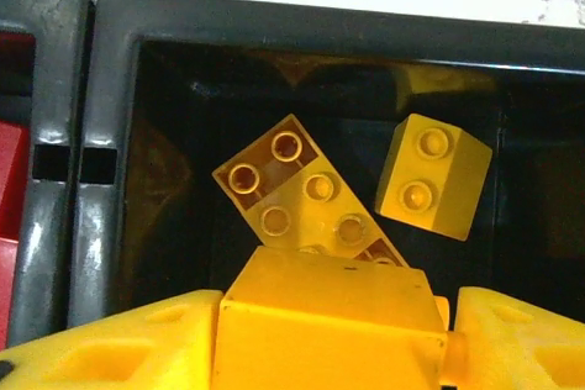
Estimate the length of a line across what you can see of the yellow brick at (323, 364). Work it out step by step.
True span: about 3.8 cm
Edges: (213, 352), (443, 377)
Apparent span = sqrt((443 - 213)^2 + (377 - 352)^2) = 231 px
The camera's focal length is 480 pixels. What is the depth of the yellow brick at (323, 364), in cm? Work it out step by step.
Depth = focal length * true span / apparent span = 480 * 3.8 / 231 = 7.9 cm
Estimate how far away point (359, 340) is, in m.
0.078
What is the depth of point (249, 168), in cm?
14.7
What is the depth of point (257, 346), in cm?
7.9
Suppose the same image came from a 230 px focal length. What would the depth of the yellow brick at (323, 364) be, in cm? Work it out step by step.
Depth = focal length * true span / apparent span = 230 * 3.8 / 231 = 3.8 cm
